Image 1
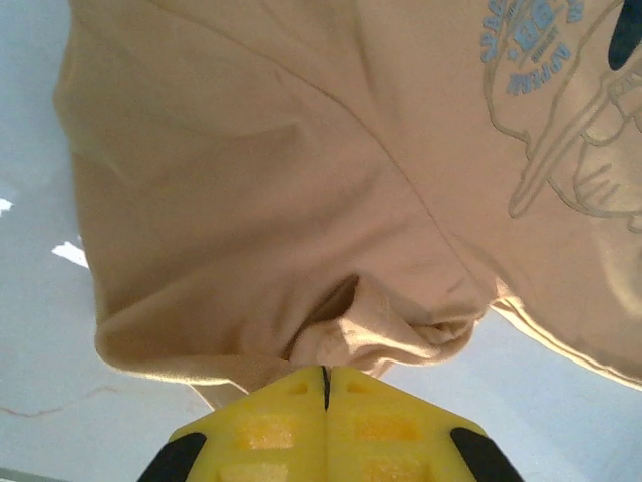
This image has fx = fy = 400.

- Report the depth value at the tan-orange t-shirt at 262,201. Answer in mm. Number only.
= 130
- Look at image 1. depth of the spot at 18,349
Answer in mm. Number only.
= 121
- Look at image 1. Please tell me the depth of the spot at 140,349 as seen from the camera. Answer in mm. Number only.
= 128
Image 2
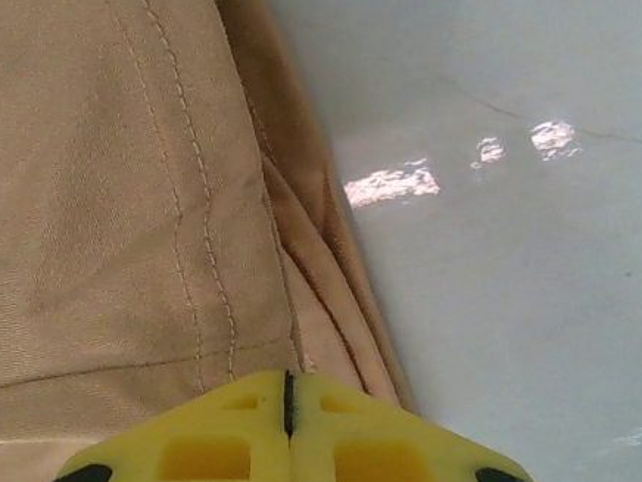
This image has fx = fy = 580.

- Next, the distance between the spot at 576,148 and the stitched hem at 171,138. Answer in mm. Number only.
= 88
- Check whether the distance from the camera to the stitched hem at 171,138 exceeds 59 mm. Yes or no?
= yes
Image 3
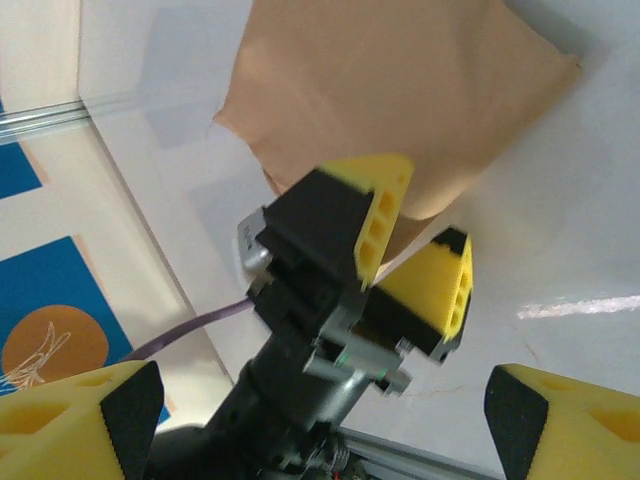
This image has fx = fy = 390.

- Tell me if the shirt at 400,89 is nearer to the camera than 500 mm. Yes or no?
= yes
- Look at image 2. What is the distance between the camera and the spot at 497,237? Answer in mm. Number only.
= 141
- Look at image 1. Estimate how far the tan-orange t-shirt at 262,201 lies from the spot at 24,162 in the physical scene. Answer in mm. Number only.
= 66
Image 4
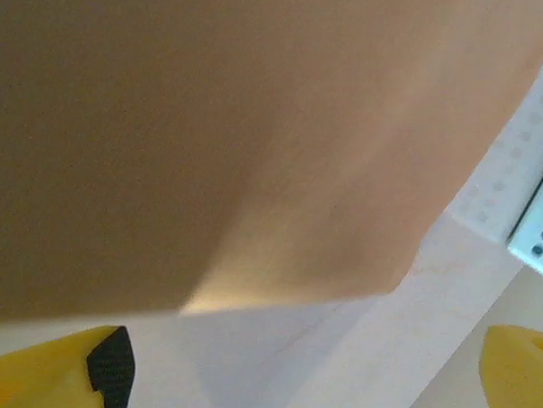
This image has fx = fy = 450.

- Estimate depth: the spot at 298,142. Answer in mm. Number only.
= 129
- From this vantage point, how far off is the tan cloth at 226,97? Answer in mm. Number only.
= 104
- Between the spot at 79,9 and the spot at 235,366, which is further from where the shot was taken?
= spot at 235,366
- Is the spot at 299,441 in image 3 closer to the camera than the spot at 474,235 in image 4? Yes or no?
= yes
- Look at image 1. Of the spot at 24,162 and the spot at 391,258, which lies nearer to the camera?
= spot at 24,162
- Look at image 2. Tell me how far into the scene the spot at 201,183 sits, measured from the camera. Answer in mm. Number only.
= 128
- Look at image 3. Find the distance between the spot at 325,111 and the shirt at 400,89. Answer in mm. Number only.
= 70
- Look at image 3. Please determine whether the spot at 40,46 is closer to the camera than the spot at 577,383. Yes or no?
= no
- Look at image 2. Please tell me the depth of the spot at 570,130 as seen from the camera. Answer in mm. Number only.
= 126
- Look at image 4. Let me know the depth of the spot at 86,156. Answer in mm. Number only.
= 91
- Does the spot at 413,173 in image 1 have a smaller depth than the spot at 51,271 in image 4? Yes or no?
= no
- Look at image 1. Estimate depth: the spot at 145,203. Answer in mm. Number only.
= 119
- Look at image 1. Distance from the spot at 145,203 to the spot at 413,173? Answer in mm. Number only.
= 91
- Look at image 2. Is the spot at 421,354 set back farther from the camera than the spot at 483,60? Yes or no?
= yes
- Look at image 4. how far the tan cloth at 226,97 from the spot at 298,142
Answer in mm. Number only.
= 32
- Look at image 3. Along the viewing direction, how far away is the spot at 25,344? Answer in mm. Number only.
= 696
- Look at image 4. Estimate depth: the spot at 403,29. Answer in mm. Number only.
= 132
